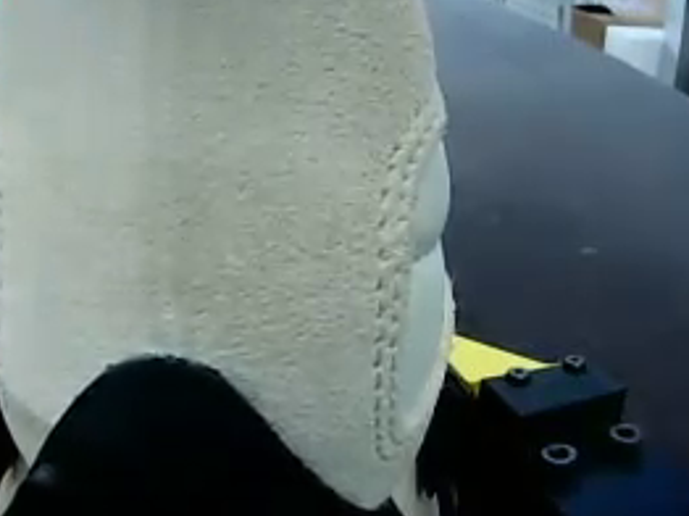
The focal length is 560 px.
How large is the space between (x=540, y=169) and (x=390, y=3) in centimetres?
23.2

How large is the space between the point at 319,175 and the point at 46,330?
40 millimetres

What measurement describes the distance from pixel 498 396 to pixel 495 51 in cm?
45.1

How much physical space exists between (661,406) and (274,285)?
0.136 meters

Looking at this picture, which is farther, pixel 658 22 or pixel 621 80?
pixel 658 22

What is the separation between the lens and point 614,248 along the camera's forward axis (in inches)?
8.27

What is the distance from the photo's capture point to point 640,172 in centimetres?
27.1

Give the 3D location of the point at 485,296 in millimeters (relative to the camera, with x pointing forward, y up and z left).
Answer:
(185, -14, -48)

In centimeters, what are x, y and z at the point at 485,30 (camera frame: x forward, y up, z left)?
(55.6, 23.5, -16.1)

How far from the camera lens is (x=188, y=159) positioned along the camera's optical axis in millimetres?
57

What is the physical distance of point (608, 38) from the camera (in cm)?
176.0

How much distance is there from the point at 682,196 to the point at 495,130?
0.386 feet

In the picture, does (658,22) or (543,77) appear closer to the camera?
(543,77)

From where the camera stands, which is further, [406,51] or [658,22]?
[658,22]

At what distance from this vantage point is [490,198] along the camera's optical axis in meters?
0.242

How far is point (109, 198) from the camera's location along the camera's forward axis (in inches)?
2.27

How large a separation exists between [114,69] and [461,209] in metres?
0.194

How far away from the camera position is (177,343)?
0.062 meters

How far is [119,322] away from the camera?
6.2 cm

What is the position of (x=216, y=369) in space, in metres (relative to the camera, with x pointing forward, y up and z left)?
(0.063, -0.013, 0.014)

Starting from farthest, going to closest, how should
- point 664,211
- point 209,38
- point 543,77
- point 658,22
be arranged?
point 658,22
point 543,77
point 664,211
point 209,38

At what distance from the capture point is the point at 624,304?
7.12 inches

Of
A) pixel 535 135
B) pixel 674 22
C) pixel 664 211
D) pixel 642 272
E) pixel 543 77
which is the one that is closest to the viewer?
pixel 642 272
